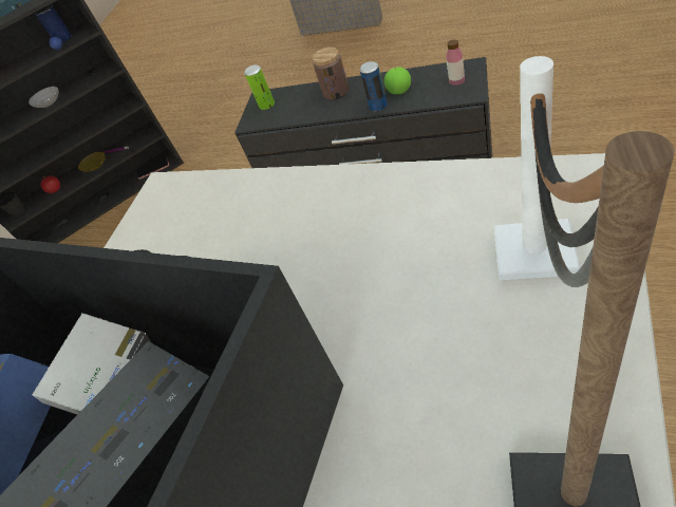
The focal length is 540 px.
Query: Tell me which of the box at pixel 88,362 and the spot at 445,335 is more distant from the lens.
Result: the spot at 445,335
Query: Along the viewing direction, how far away is the spot at 319,410?
Result: about 561mm
Query: Tell me the distance from the viewpoint to the spot at 602,5.
Result: about 2393mm
Query: Which sits in front relative to the camera, the spot at 414,32 or the spot at 295,426?
Result: the spot at 295,426
Query: Distance from the box at pixel 88,362 to the spot at 186,470?
Result: about 222mm
Query: Tell me the distance from the viewpoint to the spot at 186,470.
Result: about 365mm
Query: what depth is the spot at 483,7 at
Result: about 2647mm
